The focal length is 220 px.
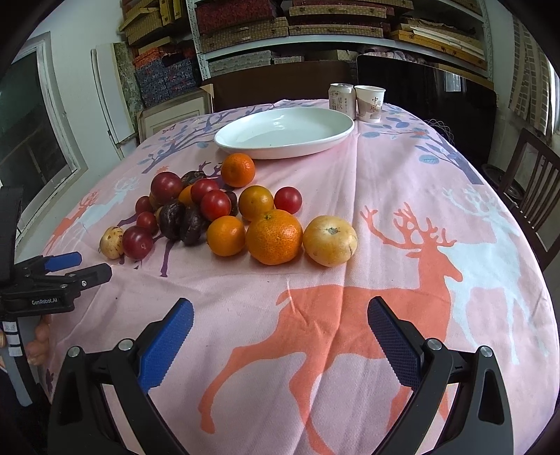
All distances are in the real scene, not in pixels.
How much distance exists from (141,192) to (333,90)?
44.9 cm

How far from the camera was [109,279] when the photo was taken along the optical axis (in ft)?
0.517

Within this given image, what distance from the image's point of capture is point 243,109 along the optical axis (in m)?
0.596

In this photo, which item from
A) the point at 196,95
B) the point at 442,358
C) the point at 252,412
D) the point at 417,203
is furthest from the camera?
the point at 196,95

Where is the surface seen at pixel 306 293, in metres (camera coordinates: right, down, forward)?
(0.018, 0.041, 0.158)

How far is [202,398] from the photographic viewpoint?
0.105 metres

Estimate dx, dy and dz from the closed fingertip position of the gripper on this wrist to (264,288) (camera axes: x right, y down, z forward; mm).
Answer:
(-14, 2, 36)

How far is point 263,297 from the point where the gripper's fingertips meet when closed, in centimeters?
3.5

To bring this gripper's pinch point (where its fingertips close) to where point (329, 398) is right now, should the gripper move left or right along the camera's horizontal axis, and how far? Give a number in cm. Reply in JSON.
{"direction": "right", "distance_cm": 2.8}

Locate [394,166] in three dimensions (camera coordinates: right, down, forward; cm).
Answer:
(15.9, -10.2, 26.3)

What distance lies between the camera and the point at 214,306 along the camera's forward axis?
156 mm

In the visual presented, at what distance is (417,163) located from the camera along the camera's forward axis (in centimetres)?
26.0

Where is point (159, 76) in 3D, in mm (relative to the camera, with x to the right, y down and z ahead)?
(-882, -1170, 1035)

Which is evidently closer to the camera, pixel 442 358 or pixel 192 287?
pixel 442 358

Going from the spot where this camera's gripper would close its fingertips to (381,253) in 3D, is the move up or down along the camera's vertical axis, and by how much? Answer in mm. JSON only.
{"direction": "up", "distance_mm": 23}

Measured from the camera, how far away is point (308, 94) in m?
1.020

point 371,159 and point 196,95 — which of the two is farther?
point 196,95

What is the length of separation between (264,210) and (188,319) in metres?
0.130

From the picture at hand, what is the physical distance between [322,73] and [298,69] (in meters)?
0.140

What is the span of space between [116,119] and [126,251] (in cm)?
154.4

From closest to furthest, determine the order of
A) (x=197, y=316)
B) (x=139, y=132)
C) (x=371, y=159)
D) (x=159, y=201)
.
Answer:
(x=197, y=316)
(x=159, y=201)
(x=371, y=159)
(x=139, y=132)

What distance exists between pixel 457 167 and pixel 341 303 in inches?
12.00

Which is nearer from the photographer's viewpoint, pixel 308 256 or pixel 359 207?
pixel 308 256

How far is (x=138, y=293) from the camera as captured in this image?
0.571 feet

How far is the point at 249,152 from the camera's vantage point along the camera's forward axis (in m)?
0.284

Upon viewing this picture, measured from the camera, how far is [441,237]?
0.174 metres

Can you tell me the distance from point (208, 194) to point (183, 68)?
1.496 m
